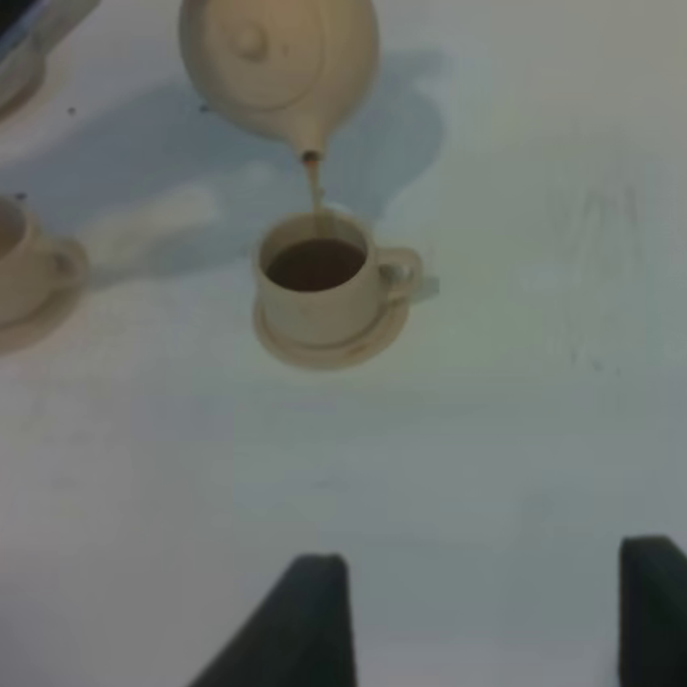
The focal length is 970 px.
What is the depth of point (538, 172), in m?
0.54
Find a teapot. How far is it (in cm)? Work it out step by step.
Position in the image: (275, 28)
Edges: (184, 57), (377, 57)
Size in the image = 377 - 184 = 193 px
Physical size ≈ 8.1 cm
Depth = focal length × physical size / size in the image = 970 × 8.1 / 193 = 40.7 cm
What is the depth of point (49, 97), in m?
0.60
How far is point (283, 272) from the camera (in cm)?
44.8
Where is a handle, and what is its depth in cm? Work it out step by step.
Position in the image: (401, 267)
Edges: (398, 248), (407, 296)
Size in the image = √((407 - 398)² + (296 - 248)²) = 49 px
Physical size ≈ 2.4 cm
Depth = focal length × physical size / size in the image = 970 × 2.4 / 49 = 47.5 cm
